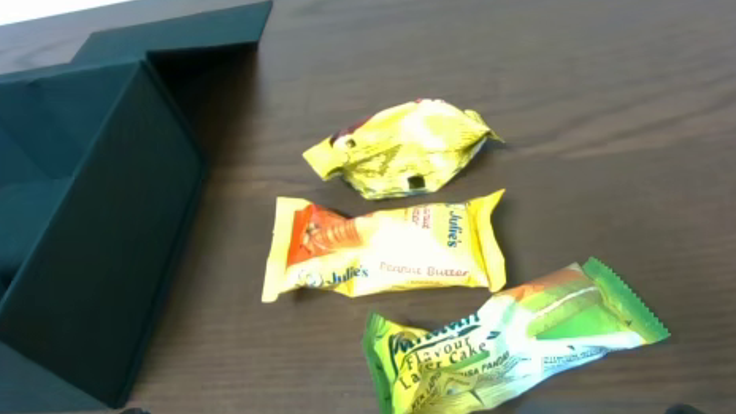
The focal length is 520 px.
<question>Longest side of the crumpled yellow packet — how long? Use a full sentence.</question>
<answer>The physical length of the crumpled yellow packet comes to roughly 8.6 cm.</answer>
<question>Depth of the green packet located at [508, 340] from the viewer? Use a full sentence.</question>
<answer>The green packet located at [508, 340] appears at a camera distance of 20.5 cm.</answer>
